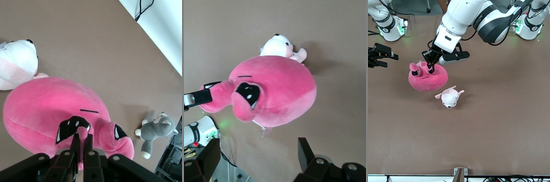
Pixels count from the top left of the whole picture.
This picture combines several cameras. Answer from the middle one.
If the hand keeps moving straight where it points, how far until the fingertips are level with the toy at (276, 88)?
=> Something like 7.7 centimeters.
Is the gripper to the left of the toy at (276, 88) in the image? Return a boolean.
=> True
